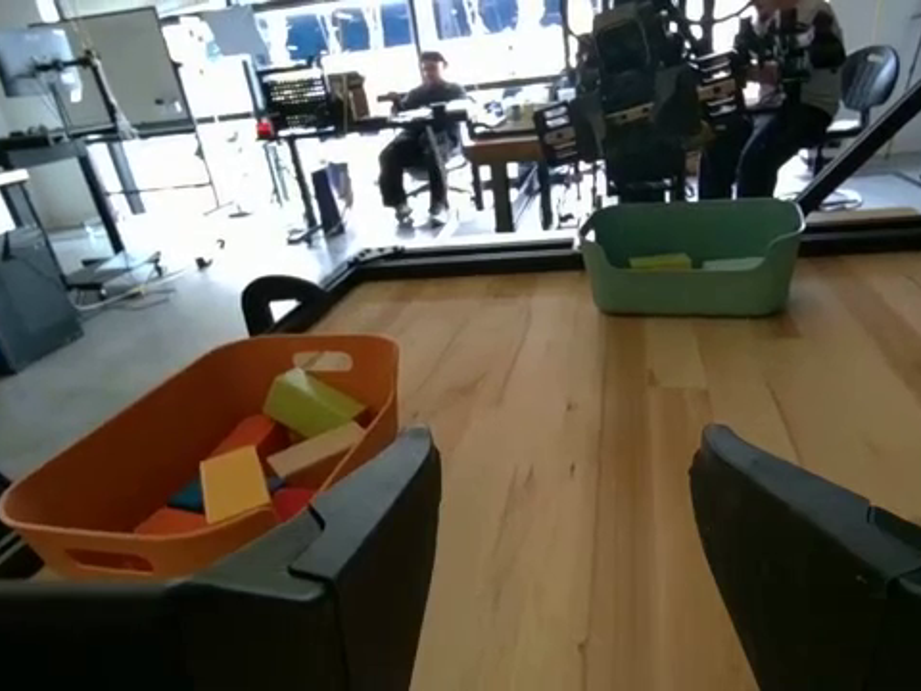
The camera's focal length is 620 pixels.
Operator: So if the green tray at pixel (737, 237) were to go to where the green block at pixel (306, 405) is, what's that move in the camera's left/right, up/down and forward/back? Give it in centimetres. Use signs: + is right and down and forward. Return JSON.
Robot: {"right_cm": -33.1, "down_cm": 13.5, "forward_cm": -14.8}
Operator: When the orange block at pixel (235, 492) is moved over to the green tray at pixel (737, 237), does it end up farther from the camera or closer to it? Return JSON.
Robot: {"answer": "farther"}
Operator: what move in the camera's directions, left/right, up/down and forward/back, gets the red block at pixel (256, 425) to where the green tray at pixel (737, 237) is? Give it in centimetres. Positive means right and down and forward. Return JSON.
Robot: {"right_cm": 37.0, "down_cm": -15.0, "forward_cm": 13.0}
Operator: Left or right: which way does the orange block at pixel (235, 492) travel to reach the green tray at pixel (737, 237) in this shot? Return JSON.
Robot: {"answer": "right"}
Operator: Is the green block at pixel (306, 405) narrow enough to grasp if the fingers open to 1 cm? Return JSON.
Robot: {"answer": false}
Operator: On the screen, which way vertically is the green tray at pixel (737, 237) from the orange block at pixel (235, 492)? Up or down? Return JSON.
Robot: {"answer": "up"}
